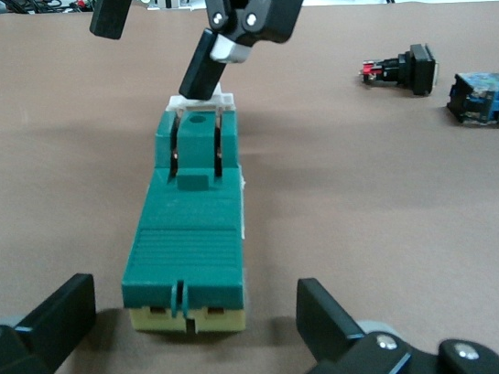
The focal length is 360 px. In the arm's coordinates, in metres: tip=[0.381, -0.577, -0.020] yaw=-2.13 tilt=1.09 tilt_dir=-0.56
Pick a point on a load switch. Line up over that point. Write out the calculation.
Load switch: pixel (189, 237)
Going straight down, the gripper lands at: (196, 292)
Gap right in the image ≈ -0.001 m
Gap up in the image ≈ -0.006 m (measured parallel to the ground, though from here the point appears above the landing spot)
Image right, in the arm's axes = (cos(yaw), sin(yaw)) = (cos(-2.13), sin(-2.13)) = (-0.531, -0.848)
Image up, in the arm's axes = (-sin(yaw), cos(yaw)) = (0.848, -0.531)
Move = gap right × image right + gap up × image up = -0.001 × (-0.531, -0.848) + (-0.006) × (0.848, -0.531) = (-0.005, 0.004) m
Target = tip + move = (0.381, -0.577) + (-0.005, 0.004) = (0.376, -0.573) m
Distance to move = √((-0.005)² + 0.004²) = 0.006 m
Lined up to begin with (within 0.02 m)? 0.006 < 0.02, so yes
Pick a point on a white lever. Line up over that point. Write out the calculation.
White lever: pixel (200, 101)
Going straight down, the gripper lands at: (196, 292)
Gap right in the image ≈ 0.002 m
Gap up in the image ≈ 0.084 m
Image right, in the arm's axes = (cos(yaw), sin(yaw)) = (cos(-2.13), sin(-2.13)) = (-0.531, -0.848)
Image up, in the arm's axes = (-sin(yaw), cos(yaw)) = (0.848, -0.531)
Move = gap right × image right + gap up × image up = 0.002 × (-0.531, -0.848) + 0.084 × (0.848, -0.531) = (0.070, -0.046) m
Target = tip + move = (0.381, -0.577) + (0.070, -0.046) = (0.451, -0.623) m
Distance to move = √(0.070² + (-0.046)²) = 0.084 m
Lined up to begin with (within 0.02 m)? 0.084 ≥ 0.02, so no
